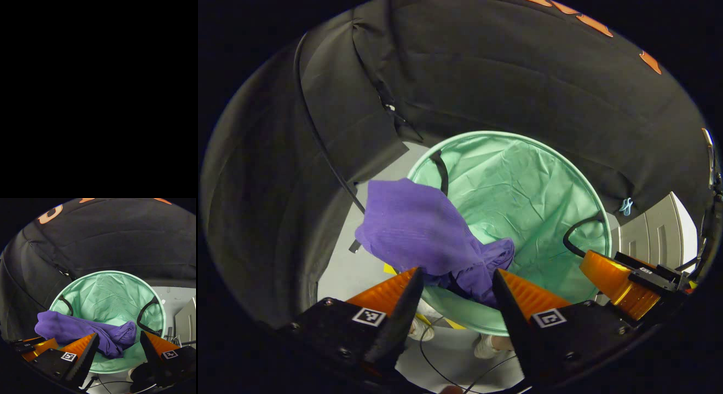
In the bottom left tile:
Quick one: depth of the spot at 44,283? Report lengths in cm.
75.1 cm
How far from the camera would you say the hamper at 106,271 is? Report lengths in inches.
13.1 in
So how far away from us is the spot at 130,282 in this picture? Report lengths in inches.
12.3 in
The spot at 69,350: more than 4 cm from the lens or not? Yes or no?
yes
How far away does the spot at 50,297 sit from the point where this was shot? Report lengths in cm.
84.7 cm
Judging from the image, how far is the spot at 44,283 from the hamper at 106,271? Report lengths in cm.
71.5 cm
